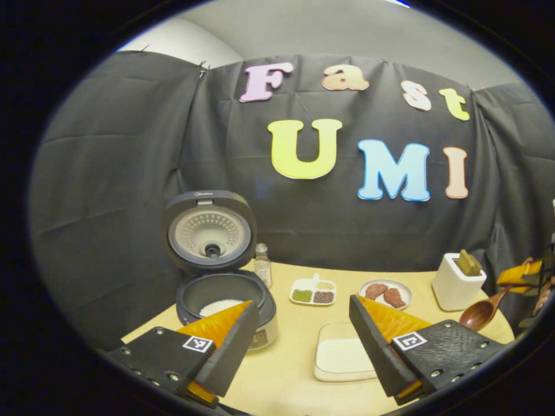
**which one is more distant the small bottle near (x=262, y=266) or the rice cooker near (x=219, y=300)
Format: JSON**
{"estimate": "small bottle"}

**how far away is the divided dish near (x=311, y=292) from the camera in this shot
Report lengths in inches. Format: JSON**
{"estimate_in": 25}

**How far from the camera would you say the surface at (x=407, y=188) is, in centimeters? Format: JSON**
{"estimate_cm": 72}

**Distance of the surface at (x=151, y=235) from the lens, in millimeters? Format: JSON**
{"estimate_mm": 797}

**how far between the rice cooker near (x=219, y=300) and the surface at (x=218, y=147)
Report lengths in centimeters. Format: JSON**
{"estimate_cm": 84}

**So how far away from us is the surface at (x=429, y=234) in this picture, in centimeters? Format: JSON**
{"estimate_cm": 71}

